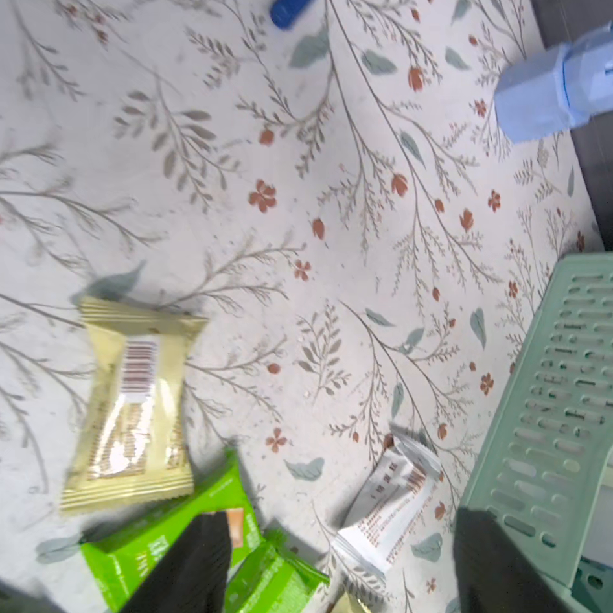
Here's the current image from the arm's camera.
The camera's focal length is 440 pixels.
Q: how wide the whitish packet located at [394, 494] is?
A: 39 millimetres
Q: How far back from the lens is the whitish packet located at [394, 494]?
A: 276 millimetres
